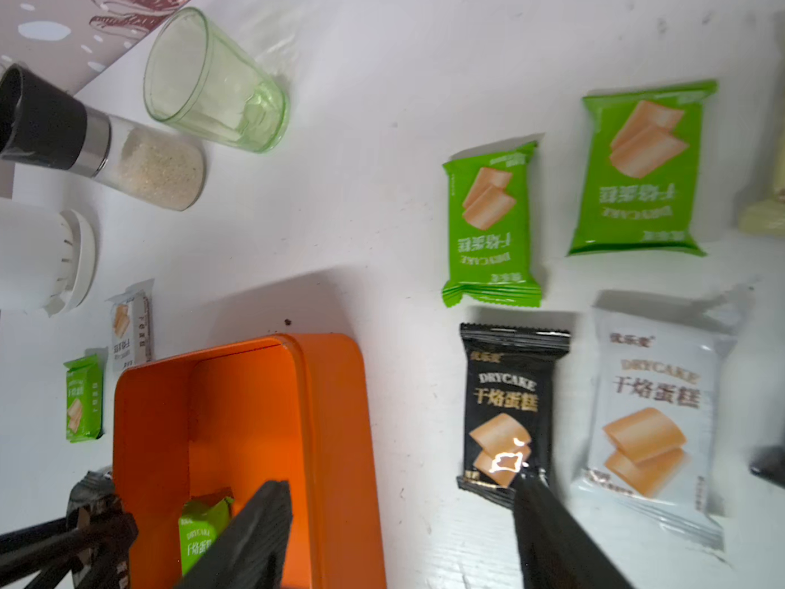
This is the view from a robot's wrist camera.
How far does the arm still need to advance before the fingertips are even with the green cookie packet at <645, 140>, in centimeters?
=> 11.8
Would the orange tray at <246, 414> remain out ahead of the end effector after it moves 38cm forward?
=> no
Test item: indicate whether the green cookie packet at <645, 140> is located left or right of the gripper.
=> right
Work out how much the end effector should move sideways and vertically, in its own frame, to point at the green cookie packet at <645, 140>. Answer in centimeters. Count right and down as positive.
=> (11.1, -6.5)
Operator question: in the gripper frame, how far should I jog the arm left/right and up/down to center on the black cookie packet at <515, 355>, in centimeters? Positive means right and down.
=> (5.7, 2.5)
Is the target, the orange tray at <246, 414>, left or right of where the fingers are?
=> left
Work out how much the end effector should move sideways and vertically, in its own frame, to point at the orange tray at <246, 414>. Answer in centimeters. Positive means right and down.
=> (-11.7, 12.5)
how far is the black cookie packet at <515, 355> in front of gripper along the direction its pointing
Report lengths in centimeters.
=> 9.0
